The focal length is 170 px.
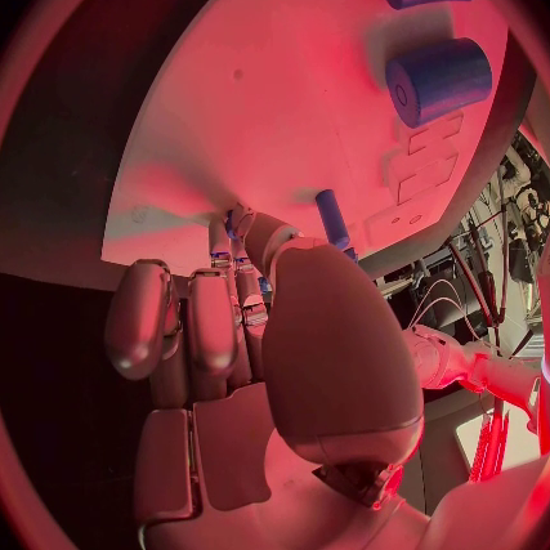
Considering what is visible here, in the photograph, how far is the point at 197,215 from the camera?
14.1 cm

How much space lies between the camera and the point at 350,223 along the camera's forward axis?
206 millimetres

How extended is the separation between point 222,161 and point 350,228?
0.581 ft

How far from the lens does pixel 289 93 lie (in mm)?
75

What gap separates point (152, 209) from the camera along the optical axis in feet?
0.388

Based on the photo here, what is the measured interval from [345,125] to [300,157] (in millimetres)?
37

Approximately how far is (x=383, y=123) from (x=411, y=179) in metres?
0.058

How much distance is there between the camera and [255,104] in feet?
0.254

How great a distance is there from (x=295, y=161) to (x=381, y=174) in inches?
3.58

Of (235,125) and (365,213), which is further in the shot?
(365,213)

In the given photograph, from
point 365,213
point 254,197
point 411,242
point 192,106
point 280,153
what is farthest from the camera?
point 411,242

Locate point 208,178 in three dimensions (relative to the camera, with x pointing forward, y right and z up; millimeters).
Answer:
(113, -48, 56)

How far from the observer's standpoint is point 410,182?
123 millimetres

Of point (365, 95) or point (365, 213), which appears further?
point (365, 213)

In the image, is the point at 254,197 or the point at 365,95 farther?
the point at 254,197

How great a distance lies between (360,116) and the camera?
3.48 inches

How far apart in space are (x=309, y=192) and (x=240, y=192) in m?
0.062

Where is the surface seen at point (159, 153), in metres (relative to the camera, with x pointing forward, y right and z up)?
(0.085, -0.072, 0.060)

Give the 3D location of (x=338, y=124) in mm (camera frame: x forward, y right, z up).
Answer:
(94, 41, 80)

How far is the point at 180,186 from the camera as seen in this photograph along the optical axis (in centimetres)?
11.0

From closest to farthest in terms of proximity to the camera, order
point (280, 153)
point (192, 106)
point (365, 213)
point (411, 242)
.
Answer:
point (192, 106) → point (280, 153) → point (365, 213) → point (411, 242)

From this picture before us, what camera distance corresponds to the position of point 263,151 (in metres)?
0.105

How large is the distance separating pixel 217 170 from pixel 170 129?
40mm
